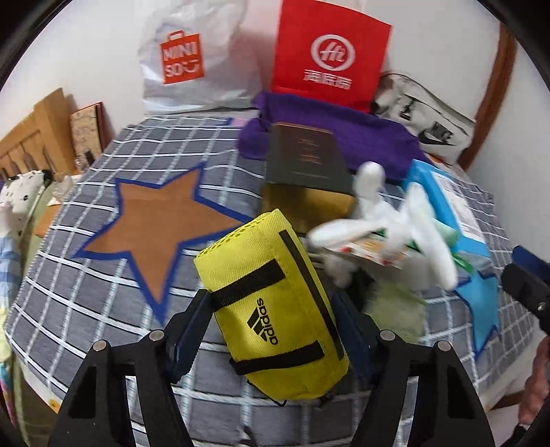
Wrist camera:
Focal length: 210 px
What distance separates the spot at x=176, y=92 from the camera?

29.8 centimetres.

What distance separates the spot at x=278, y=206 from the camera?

17.5 centimetres.

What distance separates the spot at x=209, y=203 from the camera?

21.0 centimetres.

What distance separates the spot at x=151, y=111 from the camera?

34.0 centimetres.

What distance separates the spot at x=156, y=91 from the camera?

29.5 centimetres.

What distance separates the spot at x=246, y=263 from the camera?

10.5 centimetres.

